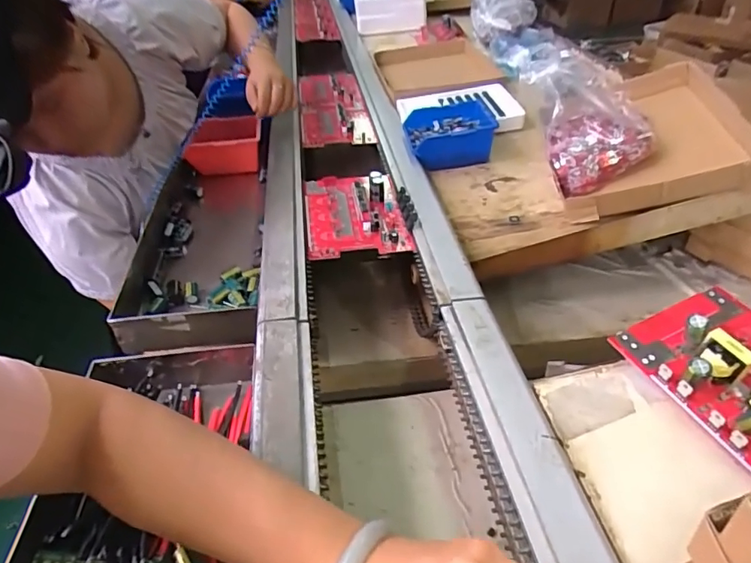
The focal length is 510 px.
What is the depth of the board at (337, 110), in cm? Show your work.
Endpoints: (301, 129), (374, 129)
Physical span ≈ 14.9 cm
Span in pixels = 374 - 301 = 73 px
Depth = focal length × physical span / span in pixels = 510 × 14.9 / 73 = 104.1 cm
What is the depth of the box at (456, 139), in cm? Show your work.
Endpoints: (402, 125), (498, 125)
Physical span ≈ 15.4 cm
Span in pixels = 498 - 402 = 96 px
Depth = focal length × physical span / span in pixels = 510 × 15.4 / 96 = 81.8 cm
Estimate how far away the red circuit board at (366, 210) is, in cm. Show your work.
Endpoints: (307, 235), (412, 236)
Physical span ≈ 13.9 cm
Span in pixels = √((412 - 307)² + (236 - 235)²) = 105 px
Depth = focal length × physical span / span in pixels = 510 × 13.9 / 105 = 67.5 cm
